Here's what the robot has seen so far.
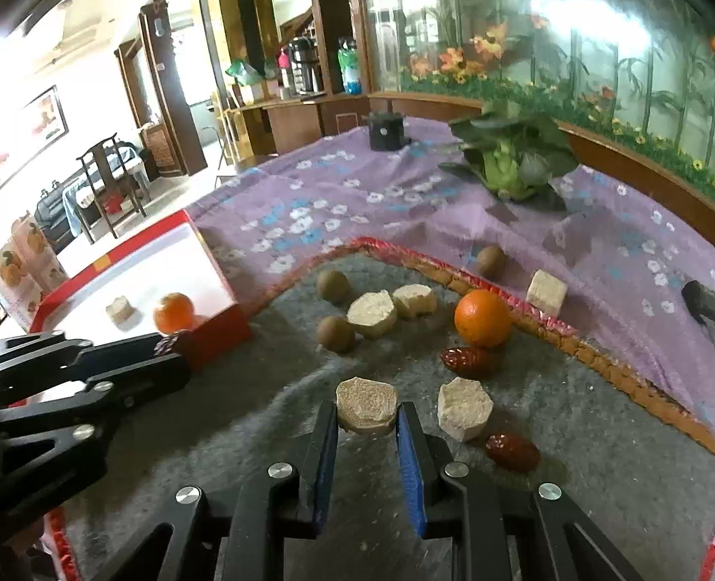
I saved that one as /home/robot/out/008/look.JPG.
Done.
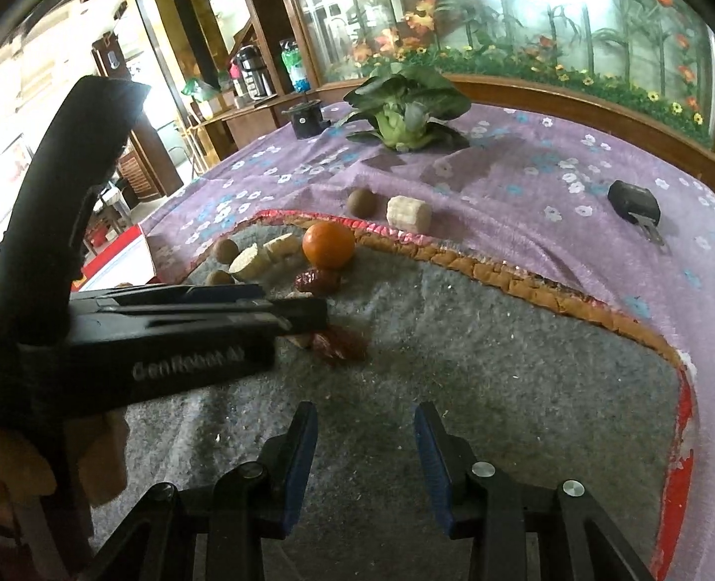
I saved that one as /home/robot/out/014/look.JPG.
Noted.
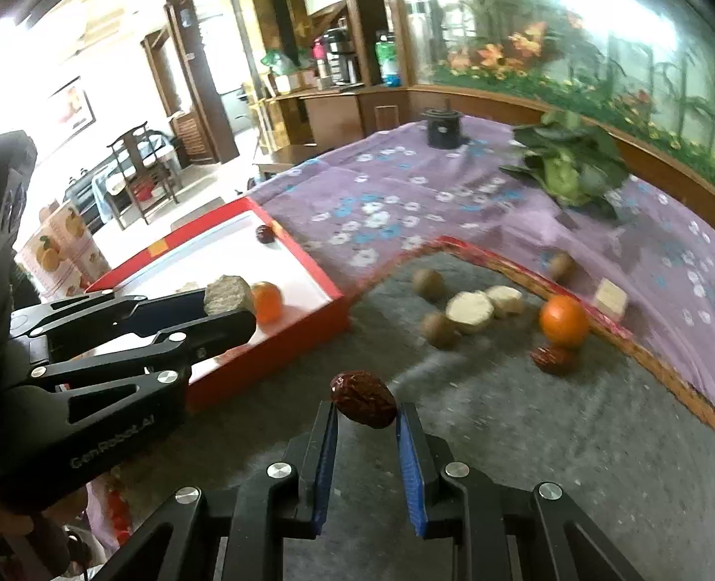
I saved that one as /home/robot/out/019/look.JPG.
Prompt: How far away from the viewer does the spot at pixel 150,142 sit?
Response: Judging by eye, the spot at pixel 150,142 is 2.341 meters from the camera.

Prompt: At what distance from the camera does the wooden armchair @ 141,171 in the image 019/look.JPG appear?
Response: Along the camera's viewing axis, the wooden armchair @ 141,171 in the image 019/look.JPG is 2.276 meters out.

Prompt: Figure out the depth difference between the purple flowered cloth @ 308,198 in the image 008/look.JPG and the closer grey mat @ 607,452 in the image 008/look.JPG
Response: Along the optical axis, the purple flowered cloth @ 308,198 in the image 008/look.JPG is offset behind the grey mat @ 607,452 in the image 008/look.JPG by 0.254 meters.

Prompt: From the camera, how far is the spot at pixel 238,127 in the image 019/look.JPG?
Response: The distance between the camera and the spot at pixel 238,127 in the image 019/look.JPG comes out to 3.871 meters.

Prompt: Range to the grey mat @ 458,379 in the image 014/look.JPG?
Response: The range from the camera to the grey mat @ 458,379 in the image 014/look.JPG is 0.142 meters.

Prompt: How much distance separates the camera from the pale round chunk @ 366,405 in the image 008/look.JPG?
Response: The pale round chunk @ 366,405 in the image 008/look.JPG appears at a camera distance of 0.113 meters.

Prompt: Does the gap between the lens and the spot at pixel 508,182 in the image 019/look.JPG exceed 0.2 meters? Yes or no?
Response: Yes.

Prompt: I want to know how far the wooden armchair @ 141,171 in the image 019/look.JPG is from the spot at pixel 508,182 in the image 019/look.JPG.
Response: Straight-line distance, the wooden armchair @ 141,171 in the image 019/look.JPG to the spot at pixel 508,182 in the image 019/look.JPG: 3.143 meters.

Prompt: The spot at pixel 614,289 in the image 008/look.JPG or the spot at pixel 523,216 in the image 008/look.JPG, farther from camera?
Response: Of the spot at pixel 614,289 in the image 008/look.JPG and the spot at pixel 523,216 in the image 008/look.JPG, the one farther from the camera is the spot at pixel 523,216 in the image 008/look.JPG.

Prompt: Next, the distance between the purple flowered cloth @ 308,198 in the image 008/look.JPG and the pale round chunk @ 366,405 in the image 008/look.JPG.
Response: The segment joining the purple flowered cloth @ 308,198 in the image 008/look.JPG and the pale round chunk @ 366,405 in the image 008/look.JPG has a length of 0.307 meters.

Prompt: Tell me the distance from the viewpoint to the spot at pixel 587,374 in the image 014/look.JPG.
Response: The spot at pixel 587,374 in the image 014/look.JPG appears at a camera distance of 0.122 meters.

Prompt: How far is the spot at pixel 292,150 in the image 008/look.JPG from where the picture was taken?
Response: The spot at pixel 292,150 in the image 008/look.JPG appears at a camera distance of 1.647 meters.

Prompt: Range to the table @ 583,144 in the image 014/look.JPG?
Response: In camera coordinates, the table @ 583,144 in the image 014/look.JPG has a depth of 0.335 meters.

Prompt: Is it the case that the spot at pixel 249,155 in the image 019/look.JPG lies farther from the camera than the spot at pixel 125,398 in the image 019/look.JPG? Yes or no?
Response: Yes.

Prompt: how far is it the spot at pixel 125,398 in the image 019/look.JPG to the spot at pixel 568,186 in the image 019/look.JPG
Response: The distance separating the spot at pixel 125,398 in the image 019/look.JPG and the spot at pixel 568,186 in the image 019/look.JPG is roughly 0.422 meters.

